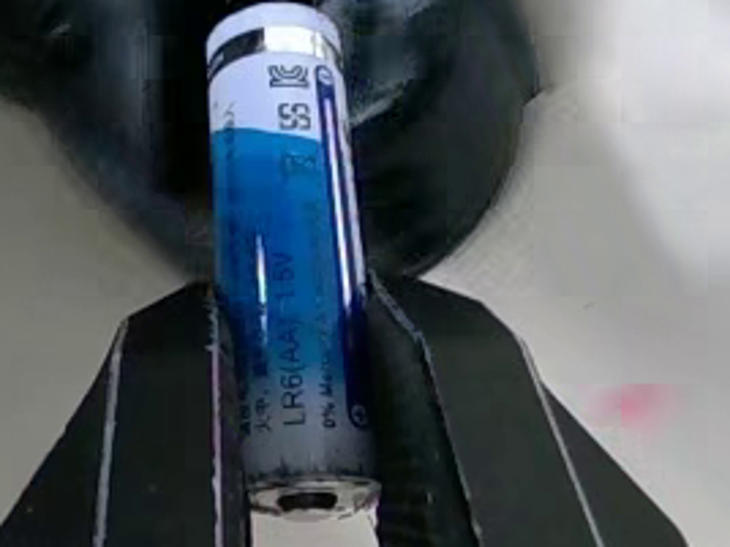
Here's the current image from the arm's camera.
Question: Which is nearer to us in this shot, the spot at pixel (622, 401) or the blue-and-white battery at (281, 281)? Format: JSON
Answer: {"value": "blue-and-white battery at (281, 281)"}

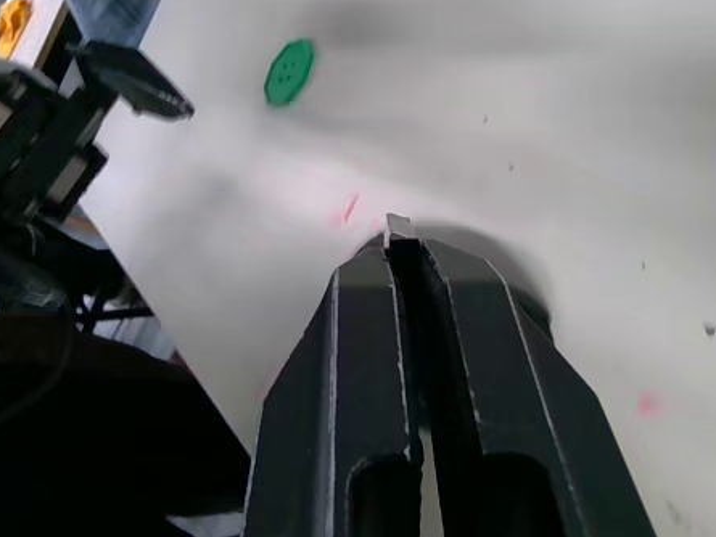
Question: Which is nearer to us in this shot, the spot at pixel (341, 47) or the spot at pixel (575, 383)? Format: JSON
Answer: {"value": "spot at pixel (575, 383)"}

